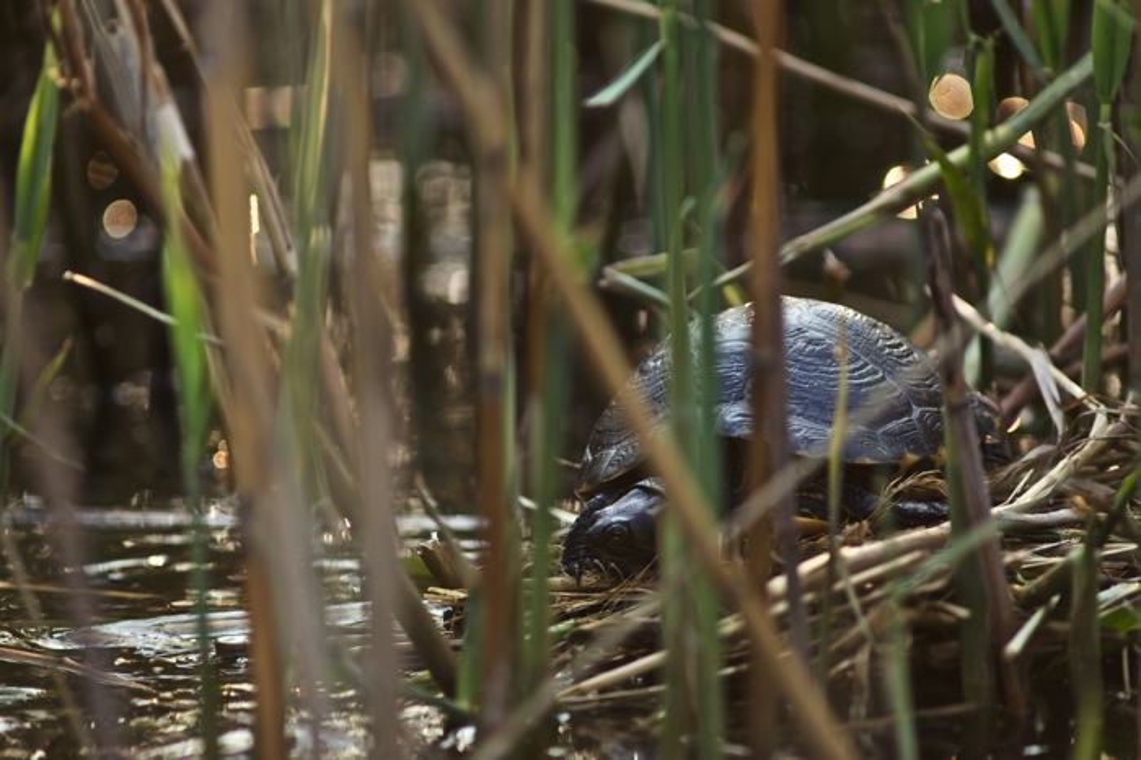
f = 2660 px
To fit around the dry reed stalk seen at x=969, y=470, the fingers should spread one centimetre.
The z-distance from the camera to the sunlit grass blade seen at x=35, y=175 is one hundred one centimetres.
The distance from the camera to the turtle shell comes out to one hundred twenty-seven centimetres.
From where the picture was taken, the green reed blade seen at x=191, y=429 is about eighty-four centimetres away.
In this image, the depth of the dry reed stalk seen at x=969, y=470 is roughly ninety-two centimetres.
